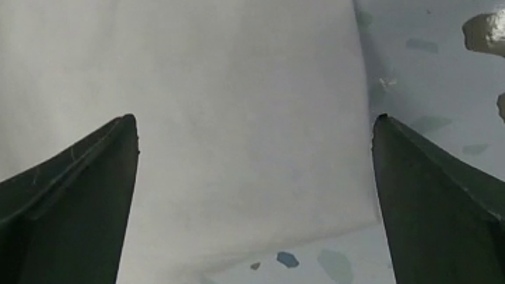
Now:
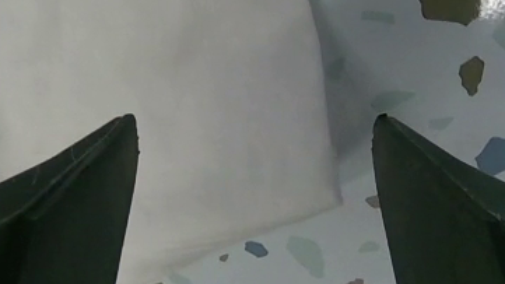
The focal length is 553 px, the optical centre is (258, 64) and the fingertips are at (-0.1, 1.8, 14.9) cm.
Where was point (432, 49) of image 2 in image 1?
[473, 79]
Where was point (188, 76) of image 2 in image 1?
[234, 88]
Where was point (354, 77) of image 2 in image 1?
[396, 101]
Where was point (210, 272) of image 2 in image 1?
[240, 279]
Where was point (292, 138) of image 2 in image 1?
[333, 154]
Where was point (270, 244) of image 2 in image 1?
[302, 255]
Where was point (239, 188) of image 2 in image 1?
[277, 199]
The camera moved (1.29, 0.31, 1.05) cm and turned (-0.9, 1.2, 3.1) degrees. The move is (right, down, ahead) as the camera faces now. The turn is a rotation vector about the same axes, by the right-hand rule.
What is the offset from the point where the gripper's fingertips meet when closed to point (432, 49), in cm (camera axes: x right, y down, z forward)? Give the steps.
Match in image 1: (473, 79)
Lens distortion: small
Without the rotation = (473, 79) rotated by (0.9, -1.2, -3.1) degrees = (460, 59)
Shift in x = 460 - 432 = 28 px
Pixels from centre = 460 - 258 = 202 px
Depth = (focal length × move right - pixels from centre × move ahead) / shift = (553 × 1.29 - 202 × 1.05) / 28 = (713.37 - 212.1) / 28 = 501.27 / 28 = 17.9 cm
Right of the camera = (x - centre x) × depth / focal length = (432 - 258) × 17.9 / 553 = 5.6 cm
Down from the camera = (y - centre y) × depth / focal length = (49 - 64) × 17.9 / 553 = -0.5 cm
From the fingertips = (right, down, depth) - fingertips = (5.6, -0.5, 17.9) - (-0.1, 1.8, 14.9) = (5.7, -2.3, 3.0) cm
Between the fingers? no
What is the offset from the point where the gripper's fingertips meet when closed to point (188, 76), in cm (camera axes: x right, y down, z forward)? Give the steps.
Match in image 1: (234, 88)
Lens distortion: small
Without the rotation = (234, 88) rotated by (0.9, -1.2, -3.1) degrees = (224, 81)
Shift in x = 224 - 188 = 36 px
Pixels from centre = 224 - 258 = -34 px
Depth = (focal length × move right - pixels from centre × move ahead) / shift = (553 × 1.29 - (-34) × 1.05) / 36 = (713.37 - (-35.7)) / 36 = 749.07 / 36 = 20.8 cm
Right of the camera = (x - centre x) × depth / focal length = (188 - 258) × 20.8 / 553 = -2.6 cm
Down from the camera = (y - centre y) × depth / focal length = (76 - 64) × 20.8 / 553 = 0.5 cm
From the fingertips = (right, down, depth) - fingertips = (-2.6, 0.5, 20.8) - (-0.1, 1.8, 14.9) = (-2.5, -1.3, 5.9) cm
Between the fingers? no
